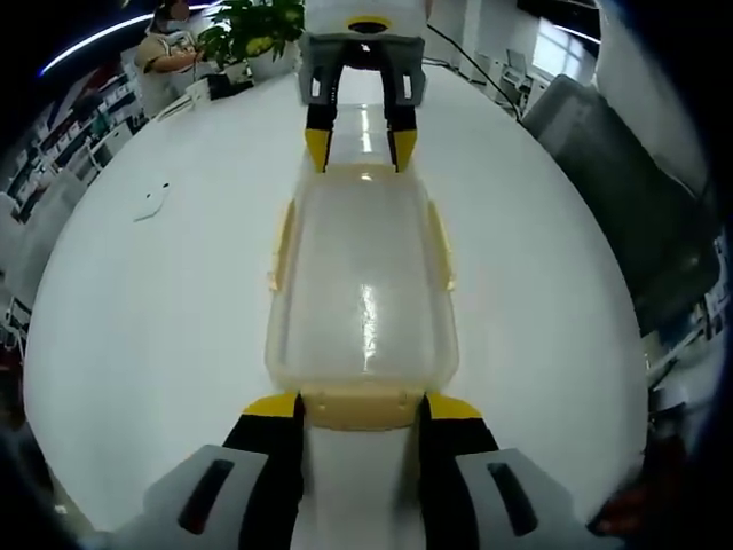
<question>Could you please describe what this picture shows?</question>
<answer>A fisheye view shows a clear plastic container with pale yellow clips on a white table, with black, grey and yellow gripper fingers at its near and far ends and a leafy plant and a person in the background.</answer>
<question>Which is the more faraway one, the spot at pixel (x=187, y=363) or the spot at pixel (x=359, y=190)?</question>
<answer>The spot at pixel (x=359, y=190)</answer>
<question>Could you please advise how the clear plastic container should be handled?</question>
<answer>Please grip it gently and keep it level, so that the plastic and its clips aren't strained.</answer>
